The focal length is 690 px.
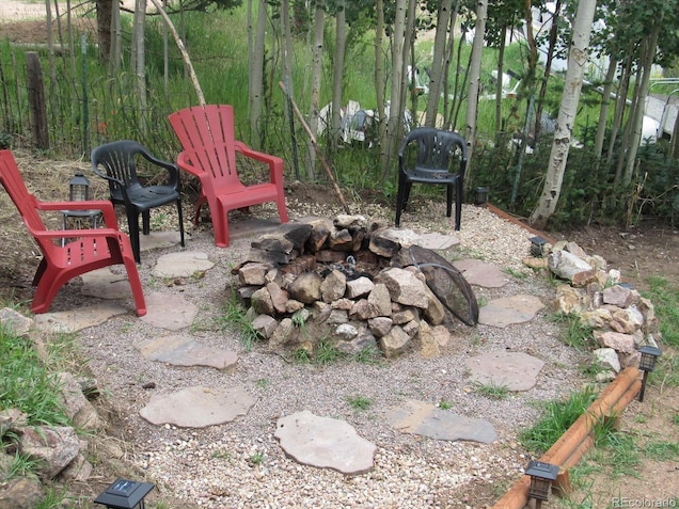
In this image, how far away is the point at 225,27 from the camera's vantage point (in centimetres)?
1065

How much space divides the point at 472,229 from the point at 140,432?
3.27 metres

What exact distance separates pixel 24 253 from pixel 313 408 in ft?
7.51

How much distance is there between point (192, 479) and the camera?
2.45m

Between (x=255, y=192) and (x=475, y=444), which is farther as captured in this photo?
(x=255, y=192)

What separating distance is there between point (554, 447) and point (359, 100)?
6383mm

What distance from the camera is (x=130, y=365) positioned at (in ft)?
10.4

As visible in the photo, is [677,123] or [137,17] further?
[677,123]

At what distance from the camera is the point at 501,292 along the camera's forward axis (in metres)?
4.25

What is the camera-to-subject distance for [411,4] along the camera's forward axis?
5.61 m

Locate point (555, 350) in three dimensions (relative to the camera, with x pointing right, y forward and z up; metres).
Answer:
(1.12, 3.59, -0.50)

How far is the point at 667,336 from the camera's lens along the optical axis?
13.4 feet

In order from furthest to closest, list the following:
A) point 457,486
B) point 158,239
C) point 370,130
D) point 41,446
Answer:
point 370,130 → point 158,239 → point 457,486 → point 41,446

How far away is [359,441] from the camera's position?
273 centimetres

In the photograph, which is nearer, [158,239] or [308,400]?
[308,400]

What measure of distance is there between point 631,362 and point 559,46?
363 cm

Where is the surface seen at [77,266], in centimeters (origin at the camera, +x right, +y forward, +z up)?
(-133, 353, -6)

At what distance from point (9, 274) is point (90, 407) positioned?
1.77 m

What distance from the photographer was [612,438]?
285 centimetres

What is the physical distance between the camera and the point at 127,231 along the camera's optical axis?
4.83m

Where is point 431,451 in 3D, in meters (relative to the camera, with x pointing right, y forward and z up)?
(0.36, 2.70, -0.77)

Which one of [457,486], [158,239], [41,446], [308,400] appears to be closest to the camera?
[41,446]

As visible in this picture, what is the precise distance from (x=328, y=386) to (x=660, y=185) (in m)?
4.35
